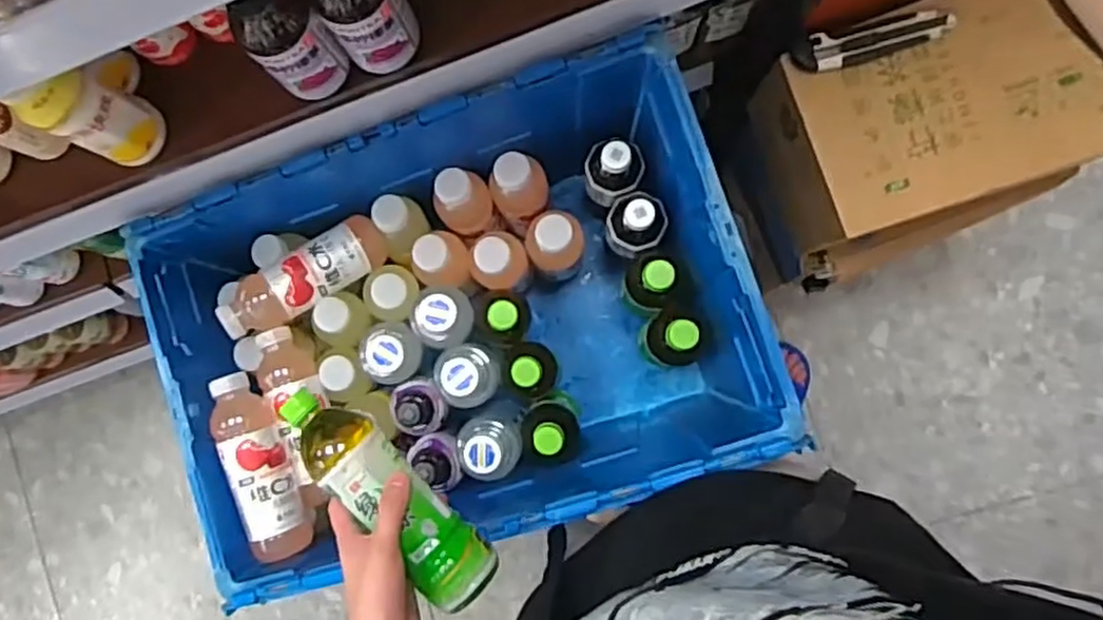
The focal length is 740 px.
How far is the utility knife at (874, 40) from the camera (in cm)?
76.4
